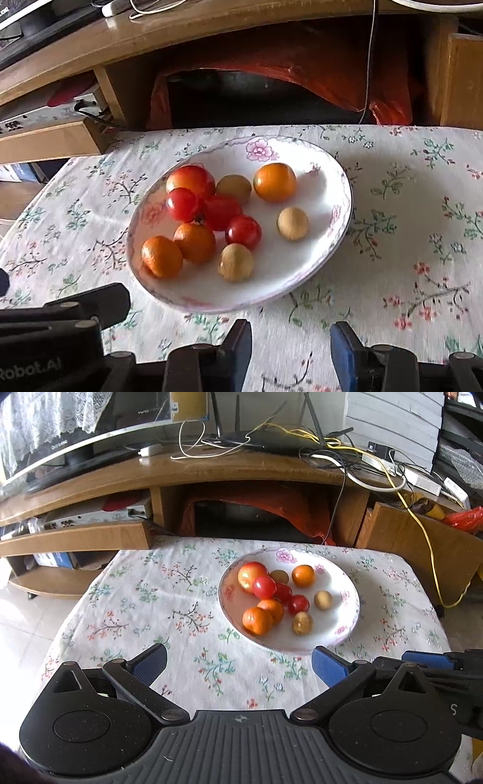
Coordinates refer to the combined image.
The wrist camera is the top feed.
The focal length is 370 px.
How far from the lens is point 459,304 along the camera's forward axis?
20.3cm

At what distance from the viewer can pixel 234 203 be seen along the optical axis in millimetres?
296

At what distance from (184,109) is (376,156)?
0.288m

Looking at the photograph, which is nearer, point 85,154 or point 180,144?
point 180,144

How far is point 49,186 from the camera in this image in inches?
17.70

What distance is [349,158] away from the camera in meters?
0.336

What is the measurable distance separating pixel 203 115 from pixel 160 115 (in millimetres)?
59

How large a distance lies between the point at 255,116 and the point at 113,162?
0.624 ft

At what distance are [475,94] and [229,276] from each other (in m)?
0.281

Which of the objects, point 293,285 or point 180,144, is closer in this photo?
point 293,285

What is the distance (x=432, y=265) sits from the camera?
9.06 inches

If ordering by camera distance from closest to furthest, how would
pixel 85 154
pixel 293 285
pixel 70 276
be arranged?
pixel 293 285, pixel 70 276, pixel 85 154

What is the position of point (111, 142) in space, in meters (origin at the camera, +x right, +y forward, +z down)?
(-0.178, 0.487, -0.076)

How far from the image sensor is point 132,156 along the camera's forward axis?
450 mm

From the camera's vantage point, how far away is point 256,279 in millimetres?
259

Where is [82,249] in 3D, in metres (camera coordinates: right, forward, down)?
(-0.160, 0.346, 0.049)

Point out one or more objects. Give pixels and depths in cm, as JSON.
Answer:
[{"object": "white floral plate", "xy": [316, 206], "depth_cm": 28.8}]

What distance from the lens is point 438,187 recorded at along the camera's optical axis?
281mm
